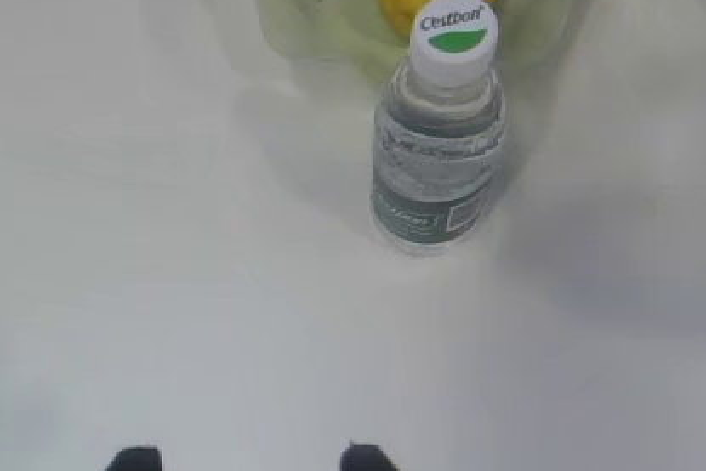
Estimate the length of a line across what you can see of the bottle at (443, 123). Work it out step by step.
True span ≈ 5.5 cm
Endpoints: (375, 121), (505, 125)
Apparent span = √((505 − 375)² + (125 − 121)²) = 130 px
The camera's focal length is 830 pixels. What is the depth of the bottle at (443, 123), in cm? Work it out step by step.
Depth = focal length × true span / apparent span = 830 × 5.5 / 130 = 35.1 cm
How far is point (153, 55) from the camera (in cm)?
54.4
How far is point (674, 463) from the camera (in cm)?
41.4
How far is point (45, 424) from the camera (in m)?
0.474
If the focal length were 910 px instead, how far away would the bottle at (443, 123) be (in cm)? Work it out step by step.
Depth = focal length × true span / apparent span = 910 × 5.5 / 130 = 38.5 cm
